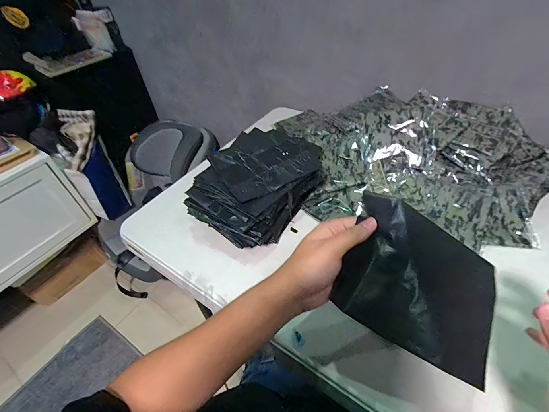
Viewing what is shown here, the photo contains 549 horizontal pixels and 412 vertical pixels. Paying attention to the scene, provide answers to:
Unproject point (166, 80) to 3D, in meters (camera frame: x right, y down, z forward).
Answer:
(-0.467, -0.547, 1.269)

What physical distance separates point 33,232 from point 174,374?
1111mm

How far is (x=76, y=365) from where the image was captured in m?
1.097

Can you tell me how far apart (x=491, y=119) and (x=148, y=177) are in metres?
1.304

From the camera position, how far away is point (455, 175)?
1.845 feet

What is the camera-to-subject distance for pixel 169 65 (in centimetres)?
121.9

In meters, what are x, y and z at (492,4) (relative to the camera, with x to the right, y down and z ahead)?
(0.412, -0.381, 0.551)

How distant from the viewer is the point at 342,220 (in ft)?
1.096

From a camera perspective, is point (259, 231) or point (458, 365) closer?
point (458, 365)

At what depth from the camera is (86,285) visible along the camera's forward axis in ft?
4.740

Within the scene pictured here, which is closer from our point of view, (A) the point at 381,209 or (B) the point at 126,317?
(A) the point at 381,209

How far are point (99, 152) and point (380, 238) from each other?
116.7 centimetres

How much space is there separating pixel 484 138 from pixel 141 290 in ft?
4.559

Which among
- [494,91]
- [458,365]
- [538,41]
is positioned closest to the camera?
[458,365]

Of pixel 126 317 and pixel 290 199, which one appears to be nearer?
pixel 290 199

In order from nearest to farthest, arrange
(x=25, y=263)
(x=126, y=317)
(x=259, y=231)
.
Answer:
(x=259, y=231)
(x=25, y=263)
(x=126, y=317)

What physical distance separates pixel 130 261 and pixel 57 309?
0.572m

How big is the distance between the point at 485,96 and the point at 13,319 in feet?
6.227

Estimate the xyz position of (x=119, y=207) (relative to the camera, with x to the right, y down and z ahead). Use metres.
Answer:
(-0.704, 0.008, 1.324)

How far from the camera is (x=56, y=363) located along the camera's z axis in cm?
113.9

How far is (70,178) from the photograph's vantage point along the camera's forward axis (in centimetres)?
111.3

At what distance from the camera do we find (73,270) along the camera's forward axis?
1361mm

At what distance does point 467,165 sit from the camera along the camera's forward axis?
0.556 metres
